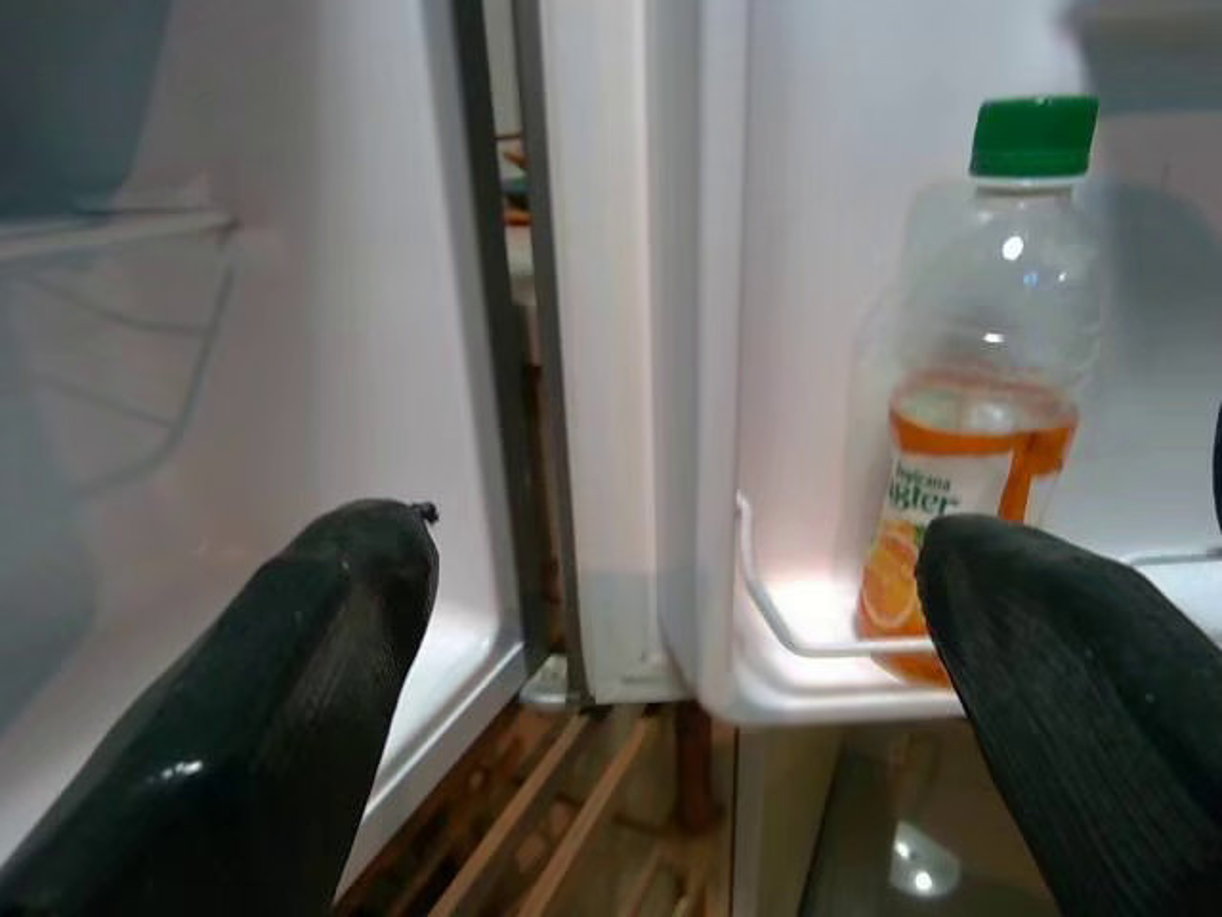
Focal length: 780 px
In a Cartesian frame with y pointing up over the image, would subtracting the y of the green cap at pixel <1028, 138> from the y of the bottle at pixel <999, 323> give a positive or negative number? negative
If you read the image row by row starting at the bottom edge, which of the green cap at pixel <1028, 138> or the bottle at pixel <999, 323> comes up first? the bottle
